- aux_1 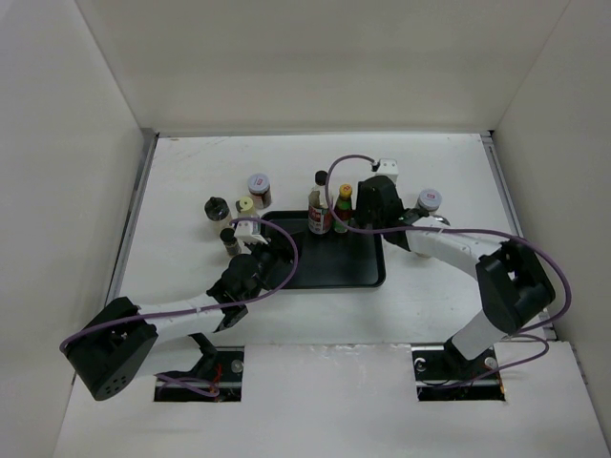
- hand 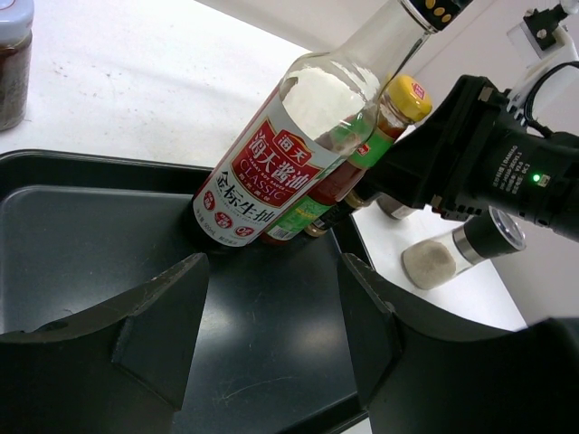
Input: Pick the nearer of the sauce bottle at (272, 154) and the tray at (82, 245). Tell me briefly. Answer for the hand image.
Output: the sauce bottle
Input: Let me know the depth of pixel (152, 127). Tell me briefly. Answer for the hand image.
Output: Pixel (152, 127) sits about 33.9 cm away.
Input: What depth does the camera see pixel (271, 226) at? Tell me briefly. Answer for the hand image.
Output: Around 32.8 cm.
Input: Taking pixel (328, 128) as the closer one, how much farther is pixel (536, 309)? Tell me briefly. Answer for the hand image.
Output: 44.3 cm.
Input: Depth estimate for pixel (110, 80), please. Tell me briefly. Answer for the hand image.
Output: 33.8 cm, roughly.
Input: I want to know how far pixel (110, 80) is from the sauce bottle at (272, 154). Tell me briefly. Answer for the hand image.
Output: 22.4 cm
